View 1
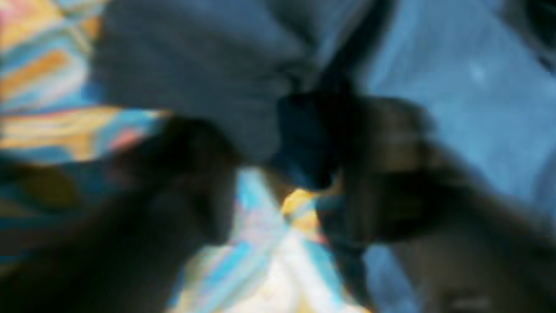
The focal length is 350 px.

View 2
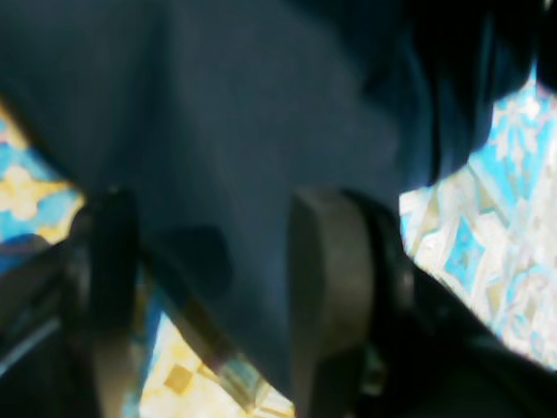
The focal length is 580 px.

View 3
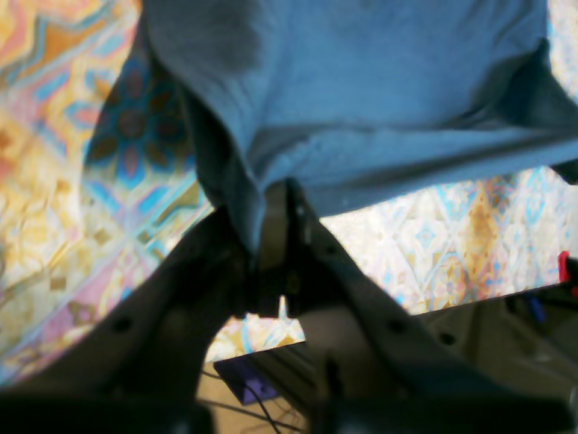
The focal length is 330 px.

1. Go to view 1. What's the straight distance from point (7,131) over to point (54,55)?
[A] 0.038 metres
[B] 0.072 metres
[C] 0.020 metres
[C] 0.020 metres
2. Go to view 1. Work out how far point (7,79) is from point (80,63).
0.015 metres.
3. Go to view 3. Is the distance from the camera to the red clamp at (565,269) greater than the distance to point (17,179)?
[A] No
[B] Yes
[B] Yes
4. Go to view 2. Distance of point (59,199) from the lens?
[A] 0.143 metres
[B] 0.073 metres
[A] 0.143 metres
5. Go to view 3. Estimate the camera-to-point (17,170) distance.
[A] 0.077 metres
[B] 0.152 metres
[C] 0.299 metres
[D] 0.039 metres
[B] 0.152 metres
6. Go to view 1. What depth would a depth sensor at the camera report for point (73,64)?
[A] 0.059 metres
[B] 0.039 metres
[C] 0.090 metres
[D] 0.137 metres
[C] 0.090 metres
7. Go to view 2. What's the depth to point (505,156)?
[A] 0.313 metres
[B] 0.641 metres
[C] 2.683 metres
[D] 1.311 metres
[A] 0.313 metres
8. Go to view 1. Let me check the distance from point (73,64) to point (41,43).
0.008 metres.
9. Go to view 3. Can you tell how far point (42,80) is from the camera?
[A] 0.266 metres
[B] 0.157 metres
[B] 0.157 metres
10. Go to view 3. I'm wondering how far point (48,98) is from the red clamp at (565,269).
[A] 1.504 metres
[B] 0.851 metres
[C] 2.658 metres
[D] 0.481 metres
[B] 0.851 metres
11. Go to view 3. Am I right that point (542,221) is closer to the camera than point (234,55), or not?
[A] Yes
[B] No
[B] No
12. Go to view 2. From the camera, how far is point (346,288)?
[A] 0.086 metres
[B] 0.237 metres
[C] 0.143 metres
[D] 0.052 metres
[A] 0.086 metres
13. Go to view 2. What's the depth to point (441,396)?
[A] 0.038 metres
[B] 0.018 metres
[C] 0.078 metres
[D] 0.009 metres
[C] 0.078 metres
